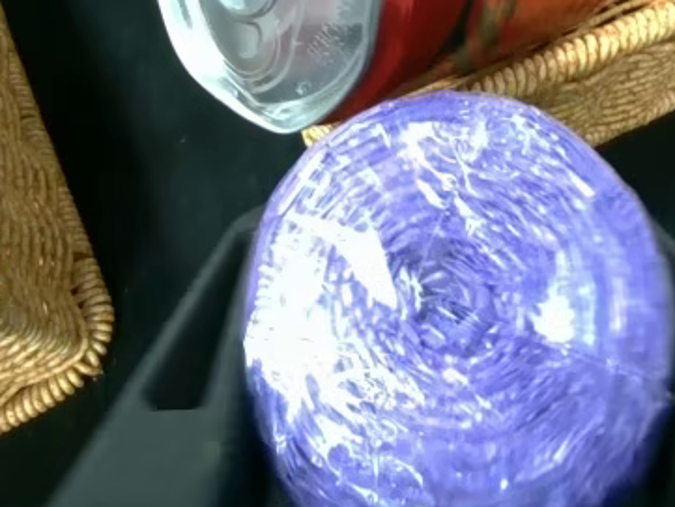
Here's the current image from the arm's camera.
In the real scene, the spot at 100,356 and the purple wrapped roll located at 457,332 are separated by 6.0 inches, point to point.
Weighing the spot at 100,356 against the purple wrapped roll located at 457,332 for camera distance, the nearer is the purple wrapped roll located at 457,332.
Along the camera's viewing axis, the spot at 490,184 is 3.1 inches out.
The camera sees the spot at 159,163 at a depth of 8.7 inches.
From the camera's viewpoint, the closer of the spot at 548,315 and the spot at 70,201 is the spot at 548,315.
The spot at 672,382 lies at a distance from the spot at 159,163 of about 7.3 inches.
